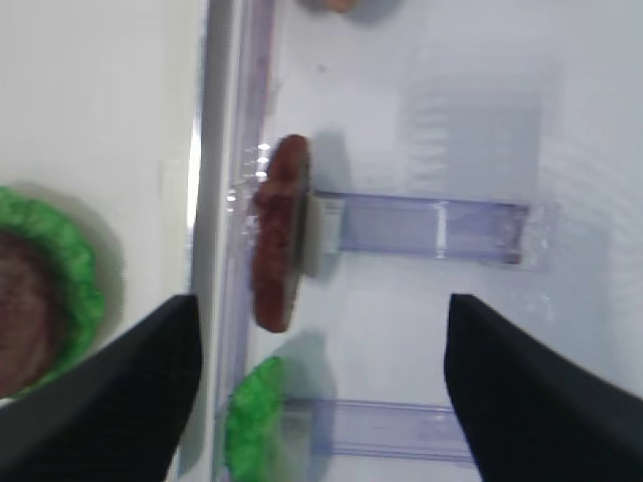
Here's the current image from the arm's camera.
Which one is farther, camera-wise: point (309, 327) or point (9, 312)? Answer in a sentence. Point (309, 327), it's more distant.
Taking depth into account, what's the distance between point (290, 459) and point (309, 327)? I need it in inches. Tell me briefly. Straight line: 2.8 inches.
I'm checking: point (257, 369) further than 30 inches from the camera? no
